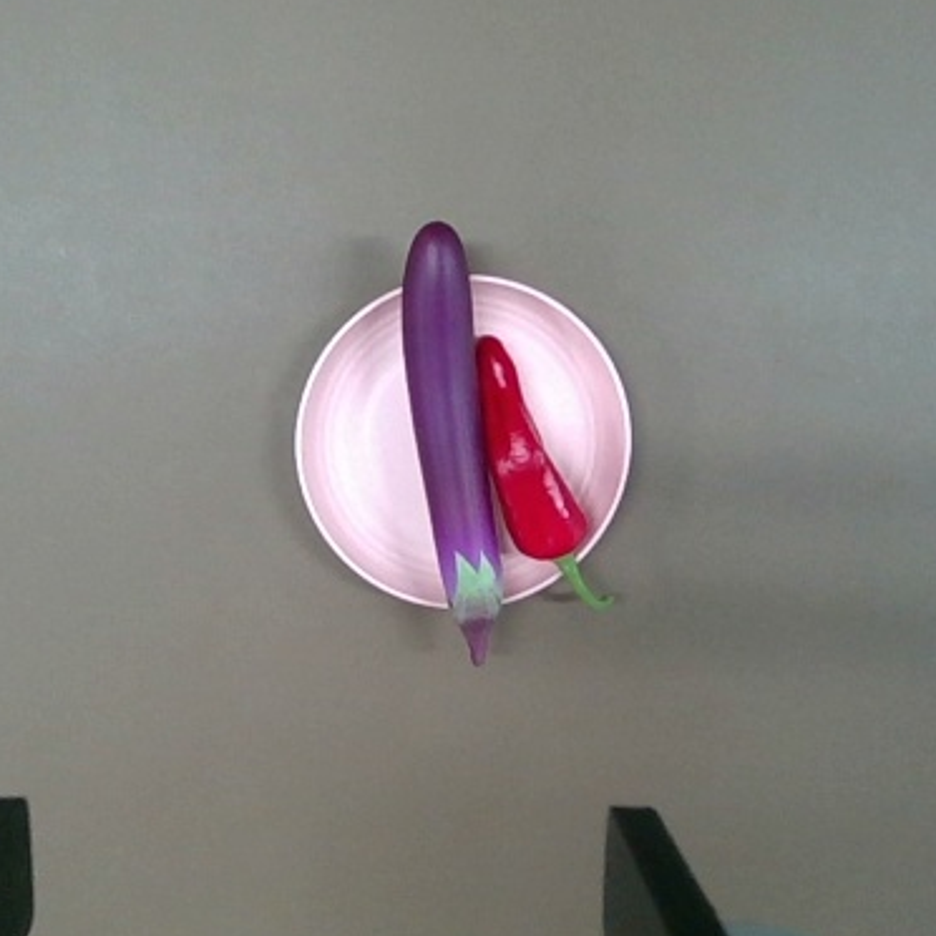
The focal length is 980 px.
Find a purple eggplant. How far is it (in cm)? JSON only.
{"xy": [436, 293], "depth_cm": 52.5}
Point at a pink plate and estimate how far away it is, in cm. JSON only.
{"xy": [353, 434], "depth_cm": 58.8}
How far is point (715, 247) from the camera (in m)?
0.586
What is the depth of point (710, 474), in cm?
60.6
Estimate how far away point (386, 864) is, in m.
0.642
